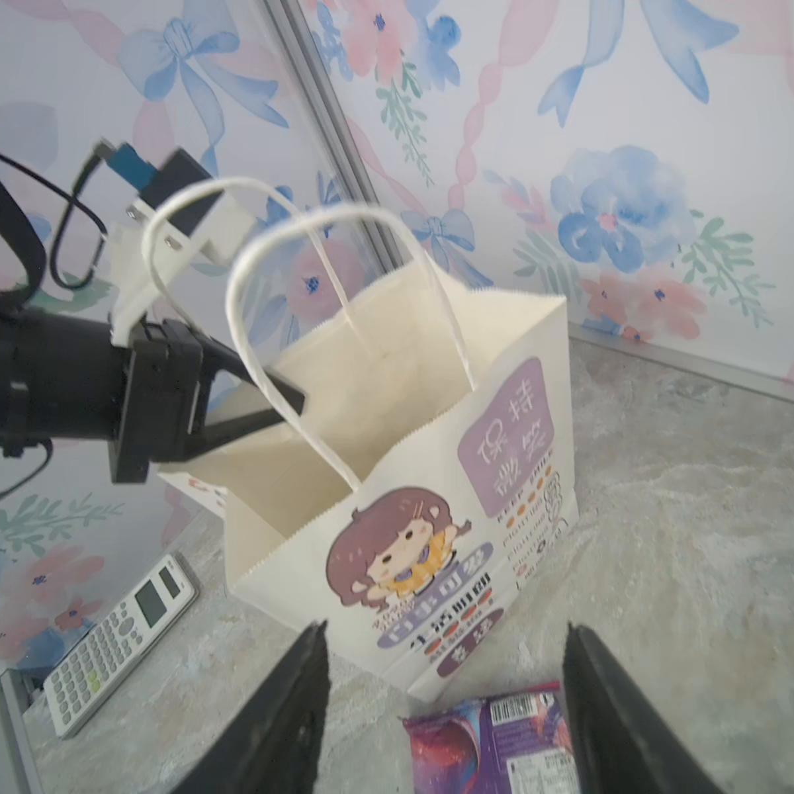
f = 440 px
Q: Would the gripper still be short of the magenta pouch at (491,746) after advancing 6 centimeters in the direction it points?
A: Yes.
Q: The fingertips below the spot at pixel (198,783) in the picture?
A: No.
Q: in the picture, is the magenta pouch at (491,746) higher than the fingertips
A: No.
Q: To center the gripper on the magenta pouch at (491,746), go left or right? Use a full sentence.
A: To line up with the magenta pouch at (491,746), the gripper must shift right.
